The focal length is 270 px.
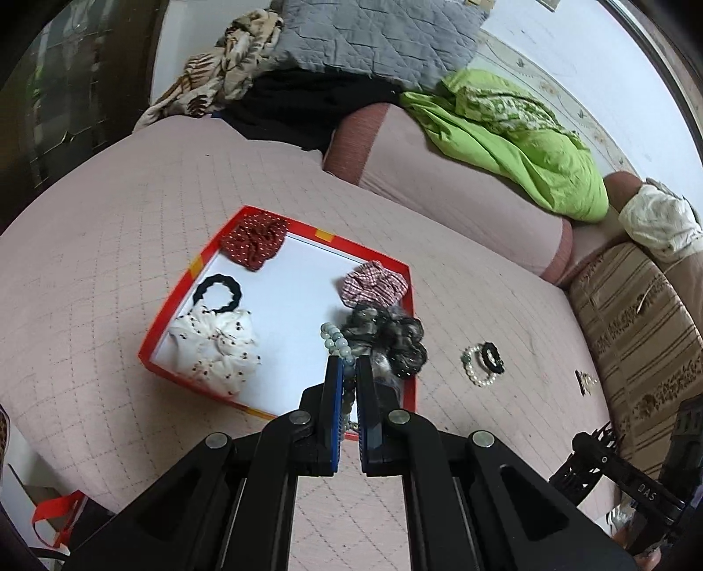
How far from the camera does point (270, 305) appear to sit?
0.292 metres

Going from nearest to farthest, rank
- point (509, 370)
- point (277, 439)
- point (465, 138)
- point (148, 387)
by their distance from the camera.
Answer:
point (277, 439)
point (148, 387)
point (509, 370)
point (465, 138)

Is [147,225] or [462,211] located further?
[462,211]

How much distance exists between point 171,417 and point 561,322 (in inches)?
31.93

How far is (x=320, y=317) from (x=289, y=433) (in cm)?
23.7

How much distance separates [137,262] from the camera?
0.849 feet

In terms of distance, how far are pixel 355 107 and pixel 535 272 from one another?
2.287ft

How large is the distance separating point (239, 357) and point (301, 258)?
180mm

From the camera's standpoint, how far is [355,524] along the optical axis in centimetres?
17.4

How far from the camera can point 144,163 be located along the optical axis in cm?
38.6

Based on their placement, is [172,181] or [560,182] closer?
[172,181]

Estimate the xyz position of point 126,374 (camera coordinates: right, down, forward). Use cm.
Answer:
(-21.0, 7.6, 18.0)

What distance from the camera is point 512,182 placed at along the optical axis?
0.590m

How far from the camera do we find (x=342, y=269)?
37.6 cm

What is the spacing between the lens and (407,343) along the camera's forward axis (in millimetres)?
261

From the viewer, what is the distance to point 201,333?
20.5 cm

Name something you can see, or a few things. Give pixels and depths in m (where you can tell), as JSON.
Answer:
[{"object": "black tie", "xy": [218, 293]}, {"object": "green blanket", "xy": [519, 135], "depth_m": 0.504}, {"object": "red-rimmed tray", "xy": [175, 303], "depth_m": 0.232}, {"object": "pale green bead bracelet", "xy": [337, 342]}]

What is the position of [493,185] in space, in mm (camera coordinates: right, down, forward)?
(372, -280, 588)
